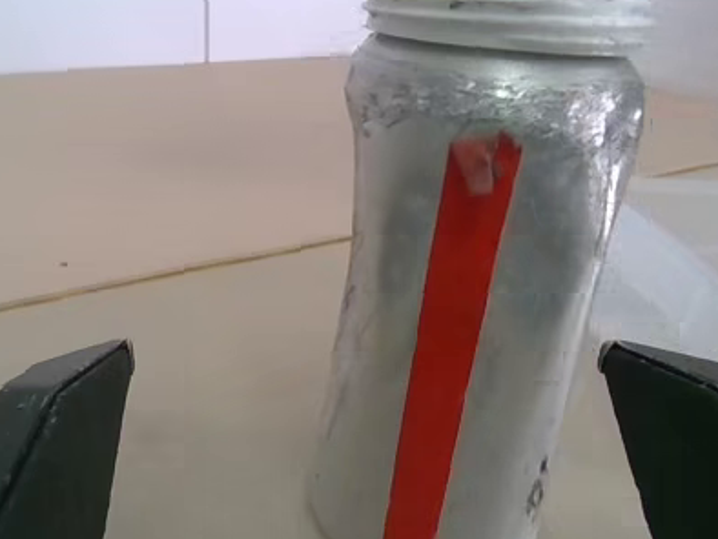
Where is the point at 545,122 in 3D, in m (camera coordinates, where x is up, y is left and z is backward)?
(0.020, -0.026, -0.105)

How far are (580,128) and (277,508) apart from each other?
0.329 feet

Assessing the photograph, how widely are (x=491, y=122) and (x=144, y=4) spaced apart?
1.960 feet

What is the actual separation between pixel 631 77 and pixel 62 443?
0.095m

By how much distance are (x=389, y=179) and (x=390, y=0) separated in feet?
0.086

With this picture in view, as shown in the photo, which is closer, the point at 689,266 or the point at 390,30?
the point at 390,30

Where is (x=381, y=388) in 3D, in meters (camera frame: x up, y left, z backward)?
(-0.021, -0.004, -0.127)

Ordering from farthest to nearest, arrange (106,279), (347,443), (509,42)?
(106,279)
(347,443)
(509,42)

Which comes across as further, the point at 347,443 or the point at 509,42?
the point at 347,443

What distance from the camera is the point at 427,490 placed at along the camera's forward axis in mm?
131

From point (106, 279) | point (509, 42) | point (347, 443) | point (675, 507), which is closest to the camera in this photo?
point (675, 507)

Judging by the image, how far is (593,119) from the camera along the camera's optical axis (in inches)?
4.21

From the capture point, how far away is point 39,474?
65 mm

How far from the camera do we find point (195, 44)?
0.669 meters

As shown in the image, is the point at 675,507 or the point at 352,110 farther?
the point at 352,110

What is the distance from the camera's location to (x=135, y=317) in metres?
0.230

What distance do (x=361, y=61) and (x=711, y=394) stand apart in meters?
0.070

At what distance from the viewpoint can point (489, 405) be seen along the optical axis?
123mm

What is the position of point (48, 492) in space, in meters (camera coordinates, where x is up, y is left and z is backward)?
(-0.022, 0.030, -0.066)

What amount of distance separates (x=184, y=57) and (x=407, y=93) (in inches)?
23.86

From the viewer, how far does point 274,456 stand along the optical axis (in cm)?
17.1

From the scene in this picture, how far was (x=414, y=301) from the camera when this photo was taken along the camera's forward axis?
0.119 metres

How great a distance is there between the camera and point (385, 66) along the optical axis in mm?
111
